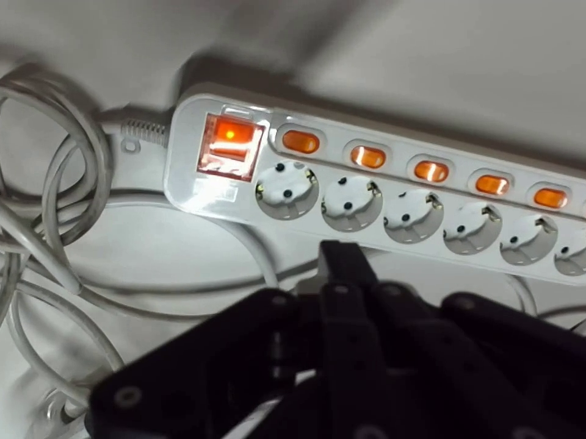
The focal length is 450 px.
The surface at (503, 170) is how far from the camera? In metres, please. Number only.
0.290
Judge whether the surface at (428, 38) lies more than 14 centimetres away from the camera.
Yep.
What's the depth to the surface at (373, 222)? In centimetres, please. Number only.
29.3
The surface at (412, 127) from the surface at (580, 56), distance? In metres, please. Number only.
0.111
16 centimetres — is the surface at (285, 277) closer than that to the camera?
Nope.
